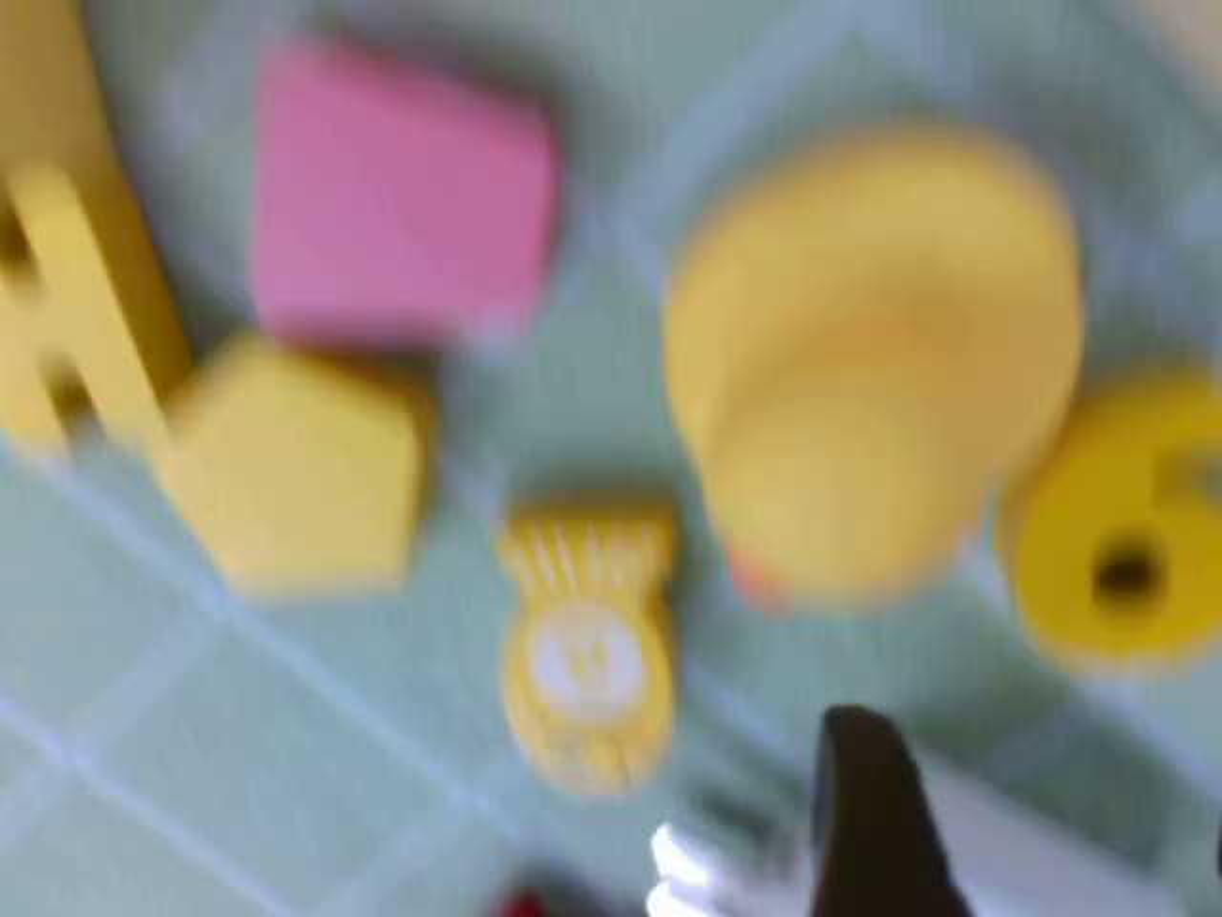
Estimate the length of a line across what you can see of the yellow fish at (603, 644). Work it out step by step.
True span: about 2.2 cm
Opposite edges: (505, 644), (673, 644)
Span in the image = 673 - 505 = 168 px
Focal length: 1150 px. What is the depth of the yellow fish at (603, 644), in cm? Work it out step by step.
Distance from the camera = focal length * true span / span in the image = 1150 * 2.2 / 168 = 15.1 cm
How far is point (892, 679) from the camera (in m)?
0.165
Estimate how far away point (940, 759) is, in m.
0.169
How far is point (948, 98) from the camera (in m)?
0.136
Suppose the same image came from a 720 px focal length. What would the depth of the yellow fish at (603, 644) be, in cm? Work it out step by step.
Distance from the camera = focal length * true span / span in the image = 720 * 2.2 / 168 = 9.4 cm
